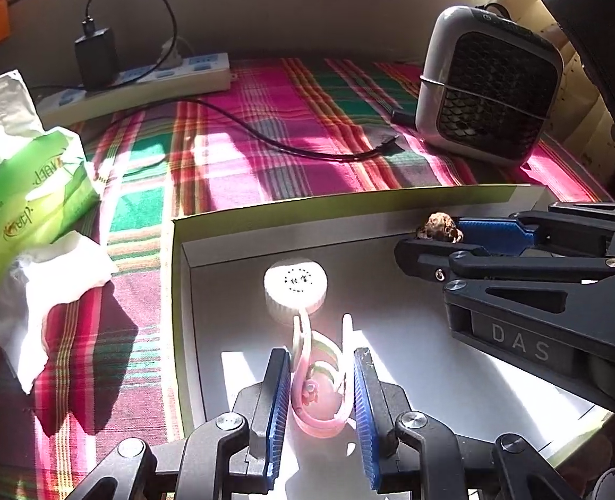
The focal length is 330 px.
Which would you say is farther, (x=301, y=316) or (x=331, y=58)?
(x=331, y=58)

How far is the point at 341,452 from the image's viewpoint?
0.109 m

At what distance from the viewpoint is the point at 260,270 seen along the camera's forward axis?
16.3 centimetres

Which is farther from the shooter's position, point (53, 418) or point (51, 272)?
point (51, 272)

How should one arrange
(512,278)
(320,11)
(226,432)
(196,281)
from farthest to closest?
(320,11) > (196,281) > (512,278) > (226,432)

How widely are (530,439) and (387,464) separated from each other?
0.348 ft

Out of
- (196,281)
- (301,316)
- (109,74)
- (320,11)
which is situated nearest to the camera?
(301,316)

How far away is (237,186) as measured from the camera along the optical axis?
20.7 centimetres

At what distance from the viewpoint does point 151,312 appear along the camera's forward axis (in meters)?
0.146

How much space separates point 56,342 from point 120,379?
0.155ft

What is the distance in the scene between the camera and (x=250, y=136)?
0.249m

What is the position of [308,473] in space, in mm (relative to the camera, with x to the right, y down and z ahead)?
(0, 84, 103)

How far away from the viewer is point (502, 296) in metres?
0.084

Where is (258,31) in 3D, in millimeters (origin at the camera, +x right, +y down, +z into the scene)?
(-77, -337, 418)

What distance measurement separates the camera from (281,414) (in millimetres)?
87

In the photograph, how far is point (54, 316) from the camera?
137 millimetres

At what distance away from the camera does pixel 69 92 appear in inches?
11.20

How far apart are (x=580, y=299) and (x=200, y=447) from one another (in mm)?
102

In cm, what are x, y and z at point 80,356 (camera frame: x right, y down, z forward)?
(-11.1, 4.9, 12.5)

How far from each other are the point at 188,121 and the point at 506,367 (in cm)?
30.1

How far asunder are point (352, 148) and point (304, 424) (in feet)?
0.677

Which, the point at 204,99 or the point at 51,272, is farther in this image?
the point at 204,99

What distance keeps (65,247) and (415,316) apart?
0.195 metres
